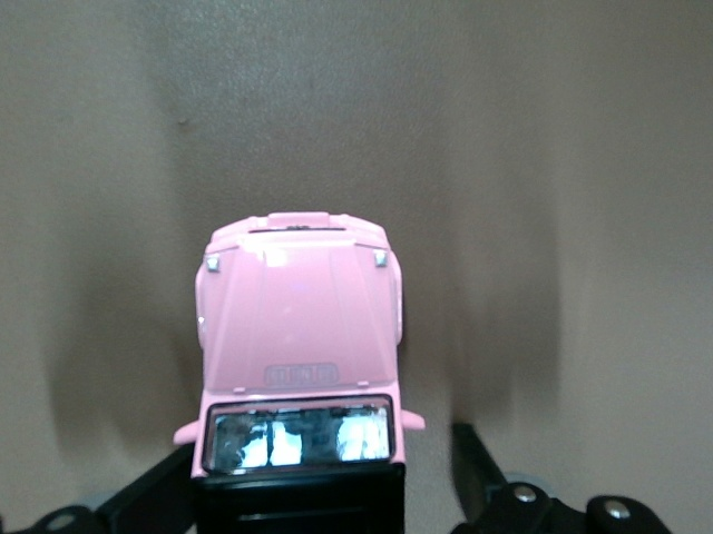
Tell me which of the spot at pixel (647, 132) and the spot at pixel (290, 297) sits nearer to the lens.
the spot at pixel (290, 297)

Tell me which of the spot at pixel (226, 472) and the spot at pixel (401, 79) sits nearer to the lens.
the spot at pixel (226, 472)

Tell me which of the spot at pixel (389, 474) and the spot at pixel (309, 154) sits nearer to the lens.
the spot at pixel (389, 474)

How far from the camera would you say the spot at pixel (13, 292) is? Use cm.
about 12.0 centimetres

